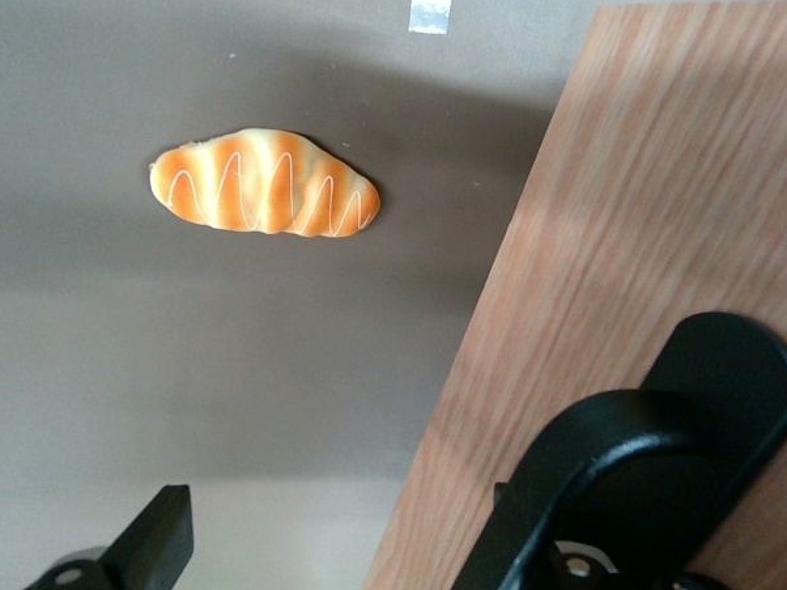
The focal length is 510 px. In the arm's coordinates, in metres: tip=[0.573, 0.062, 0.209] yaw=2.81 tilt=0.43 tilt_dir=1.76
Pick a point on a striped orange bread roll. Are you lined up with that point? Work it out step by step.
Striped orange bread roll: at (250, 179)
Spot straight below the gripper: (285, 228)
Offset right in the image: about -0.018 m
Offset up in the image: about 0.045 m
Image right, in the arm's axes = (cos(yaw), sin(yaw)) = (cos(2.81), sin(2.81)) = (-0.946, 0.326)
Image up, in the arm's axes = (-sin(yaw), cos(yaw)) = (-0.326, -0.946)
Move = offset right * image right + offset up * image up = -0.018 * (-0.946, 0.326) + 0.045 * (-0.326, -0.946) = (0.002, -0.048) m
Goal = tip + move = (0.573, 0.062) + (0.002, -0.048) = (0.575, 0.014) m
Distance to move = sqrt(0.002^2 + (-0.048)^2) = 0.048 m
Lined up (within 0.02 m)? 0.048 >= 0.02, so no
